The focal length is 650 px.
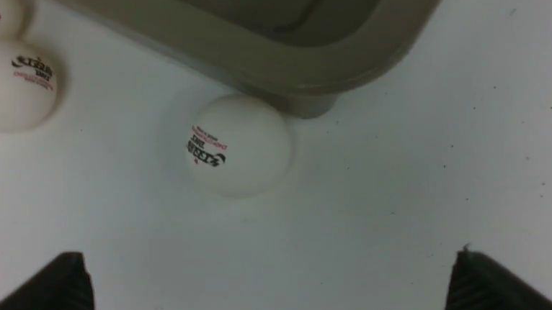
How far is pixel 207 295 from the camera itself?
24.1cm

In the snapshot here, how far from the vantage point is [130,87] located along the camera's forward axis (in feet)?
0.928

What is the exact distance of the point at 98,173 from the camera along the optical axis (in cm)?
26.4

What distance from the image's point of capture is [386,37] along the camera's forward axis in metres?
0.183

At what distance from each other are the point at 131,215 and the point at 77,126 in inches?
1.92

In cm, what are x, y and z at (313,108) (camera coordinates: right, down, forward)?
(1.4, -1.7, 24.1)

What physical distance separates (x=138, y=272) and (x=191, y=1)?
13.0 centimetres

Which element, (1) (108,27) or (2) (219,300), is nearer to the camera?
(2) (219,300)

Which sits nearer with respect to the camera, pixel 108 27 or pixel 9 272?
pixel 9 272

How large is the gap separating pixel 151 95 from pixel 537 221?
164 mm

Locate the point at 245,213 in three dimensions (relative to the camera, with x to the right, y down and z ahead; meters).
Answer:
(-0.012, 0.023, 0.255)

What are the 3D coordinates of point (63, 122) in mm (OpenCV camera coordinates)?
(-91, -14, 276)

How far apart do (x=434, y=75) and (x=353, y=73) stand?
0.378 ft

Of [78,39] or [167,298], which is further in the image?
[78,39]

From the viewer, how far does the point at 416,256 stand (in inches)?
9.69

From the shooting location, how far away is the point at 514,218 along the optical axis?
9.93 inches

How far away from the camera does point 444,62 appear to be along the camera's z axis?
28.5 cm

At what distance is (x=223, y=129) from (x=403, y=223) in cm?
8.0

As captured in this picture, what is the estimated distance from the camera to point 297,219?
0.832ft

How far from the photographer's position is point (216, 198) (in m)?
0.258

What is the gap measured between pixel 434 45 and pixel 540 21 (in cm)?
4.9
